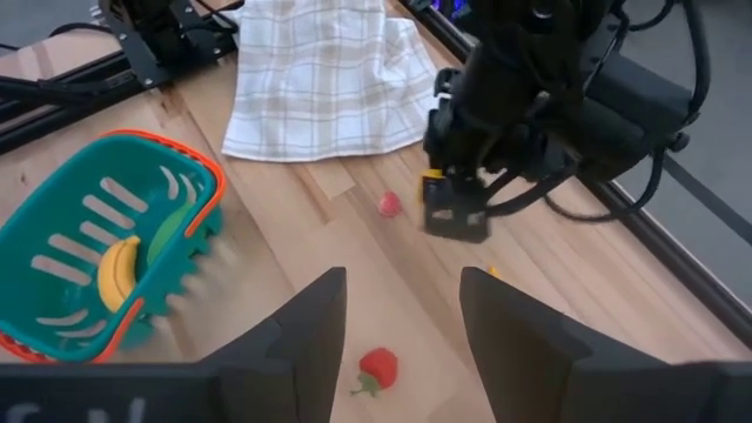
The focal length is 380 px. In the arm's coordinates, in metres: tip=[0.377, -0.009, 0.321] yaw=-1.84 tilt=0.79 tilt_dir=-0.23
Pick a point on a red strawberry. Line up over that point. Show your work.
Red strawberry: pixel (377, 377)
Spot straight below the gripper: (393, 359)
Gap right in the picture ≈ -0.016 m
Gap up in the picture ≈ -0.018 m
Picture right, in the arm's axes = (cos(yaw), sin(yaw)) = (cos(-1.84), sin(-1.84)) = (-0.266, -0.964)
Picture up, in the arm's axes = (-sin(yaw), cos(yaw)) = (0.964, -0.266)
Move = gap right × picture right + gap up × picture up = -0.016 × (-0.266, -0.964) + (-0.018) × (0.964, -0.266) = (-0.013, 0.020) m
New position = tip + move = (0.377, -0.009) + (-0.013, 0.020) = (0.364, 0.011) m
Length of the move = √((-0.013)² + 0.020²) = 0.024 m
Lined up to begin with (within 0.02 m)? 0.024 ≥ 0.02, so no
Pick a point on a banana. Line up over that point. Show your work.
Banana: pixel (115, 274)
Spot straight below the gripper: (393, 359)
Gap right in the picture ≈ -0.303 m
Gap up in the picture ≈ 0.082 m
Picture right, in the arm's axes = (cos(yaw), sin(yaw)) = (cos(-1.84), sin(-1.84)) = (-0.266, -0.964)
Picture up, in the arm's axes = (-sin(yaw), cos(yaw)) = (0.964, -0.266)
Move = gap right × picture right + gap up × picture up = -0.303 × (-0.266, -0.964) + 0.082 × (0.964, -0.266) = (0.160, 0.270) m
New position = tip + move = (0.377, -0.009) + (0.160, 0.270) = (0.537, 0.261) m
Length of the move = √(0.160² + 0.270²) = 0.314 m
Lined up to begin with (within 0.02 m)? 0.314 ≥ 0.02, so no
